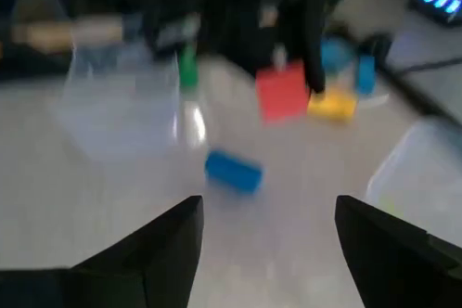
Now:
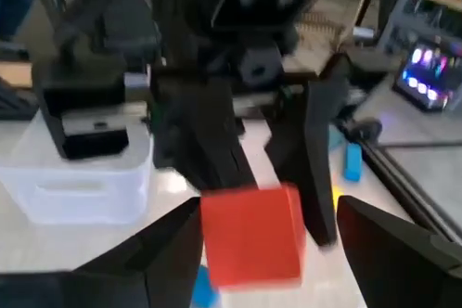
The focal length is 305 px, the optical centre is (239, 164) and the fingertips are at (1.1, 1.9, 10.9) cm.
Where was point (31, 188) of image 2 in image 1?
[85, 129]
